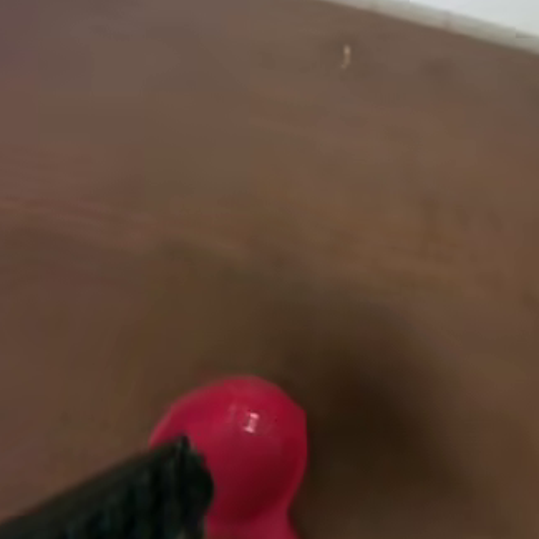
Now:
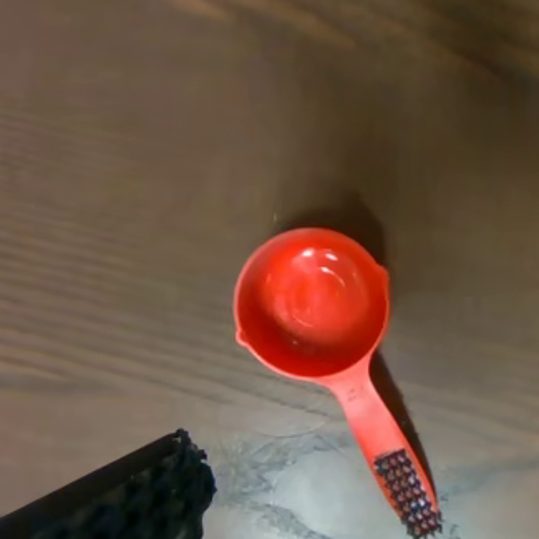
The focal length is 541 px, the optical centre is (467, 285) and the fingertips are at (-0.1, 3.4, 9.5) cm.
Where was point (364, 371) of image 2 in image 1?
[280, 521]
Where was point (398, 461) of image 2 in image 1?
out of view
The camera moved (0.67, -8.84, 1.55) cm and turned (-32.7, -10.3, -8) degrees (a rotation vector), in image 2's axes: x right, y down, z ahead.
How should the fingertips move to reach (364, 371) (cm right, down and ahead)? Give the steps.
Same point in image 1: (280, 521)
Lens distortion: small
With the camera's turn undone = (280, 521) rotated by (32.7, 10.3, 8) degrees = (387, 177)
Shift in y = 177 - 371 = -194 px
Pixels from centre = 177 - 285 = -108 px
Depth = (focal length * move down - pixels from centre * move ahead) / shift = (541 * (-8.84) - (-108) * 1.55) / (-194) = (-4782.44 - (-167.4)) / (-194) = -4615.04 / (-194) = 23.8 cm
Right of the camera = (x - centre x) * depth / focal length = (364 - 467) * 23.8 / 541 = -4.5 cm
Down from the camera = (y - centre y) * depth / focal length = (371 - 285) * 23.8 / 541 = 3.8 cm
From the fingertips = (right, down, depth) - fingertips = (-4.5, 3.8, 23.8) - (-0.1, 3.4, 9.5) = (-4.4, 0.4, 14.3) cm
Would closing now pinch that exact spot? no
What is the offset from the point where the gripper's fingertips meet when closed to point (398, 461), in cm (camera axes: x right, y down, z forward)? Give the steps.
Same point in image 1: out of view, so can't triangulate
Depth: about 24.5 cm
Right of the camera = (x - centre x) * depth / focal length = (398 - 467) * 24.5 / 541 = -3.1 cm
Down from the camera = (y - centre y) * depth / focal length = (461 - 285) * 24.5 / 541 = 8.0 cm
From the fingertips = (right, down, depth) - fingertips = (-3.1, 8.0, 24.5) - (-0.1, 3.4, 9.5) = (-3.0, 4.6, 15.0) cm
Would closing now pinch that exact spot? no
